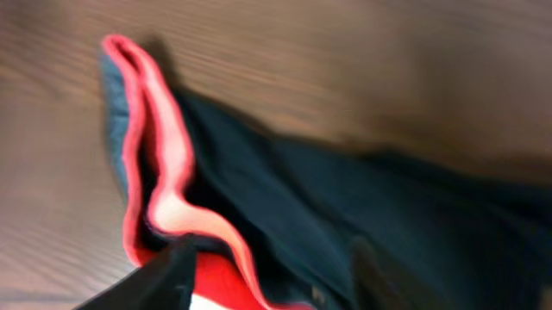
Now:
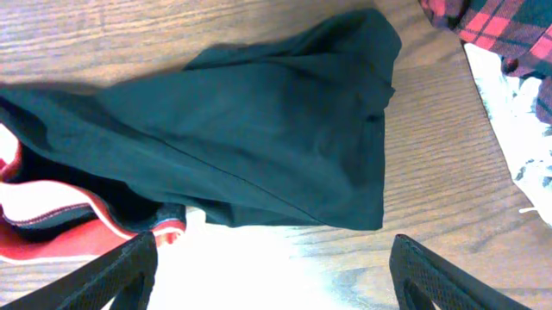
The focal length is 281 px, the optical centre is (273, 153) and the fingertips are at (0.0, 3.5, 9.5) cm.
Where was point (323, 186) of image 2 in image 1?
out of view
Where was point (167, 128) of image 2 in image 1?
[339, 210]
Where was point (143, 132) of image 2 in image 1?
[317, 203]
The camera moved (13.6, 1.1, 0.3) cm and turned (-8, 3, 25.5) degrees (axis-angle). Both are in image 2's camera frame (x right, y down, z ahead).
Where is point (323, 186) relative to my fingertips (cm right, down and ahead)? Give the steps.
In image 1: out of view, so can't triangulate
Depth ≈ 23.6 cm
Right of the camera = (x - centre x) · depth / focal length = (323 - 273) · 23.6 / 281 = 4.2 cm
Down from the camera = (y - centre y) · depth / focal length = (186 - 153) · 23.6 / 281 = 2.8 cm
Offset = (right, down, depth) - fingertips = (4.2, 2.8, 23.6) - (0.0, 3.5, 9.5) = (4.2, -0.7, 14.1) cm
Between the fingers? no
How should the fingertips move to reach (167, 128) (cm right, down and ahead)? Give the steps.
In image 1: (339, 210)
Lens distortion: small
Without the rotation = (339, 210) rotated by (8, -3, -25.5) degrees = (333, 141)
Shift in x = 333 - 167 = 166 px
Pixels from centre = 333 - 273 = 60 px
Depth = (focal length · move right - pixels from centre · move ahead) / shift = (281 · 13.6 - 60 · 0.3) / 166 = (3821.6 - 18) / 166 = 3803.6 / 166 = 22.9 cm
Right of the camera = (x - centre x) · depth / focal length = (167 - 273) · 22.9 / 281 = -8.6 cm
Down from the camera = (y - centre y) · depth / focal length = (128 - 153) · 22.9 / 281 = -2.0 cm
Offset = (right, down, depth) - fingertips = (-8.6, -2.0, 22.9) - (0.0, 3.5, 9.5) = (-8.6, -5.5, 13.4) cm
Between the fingers? no
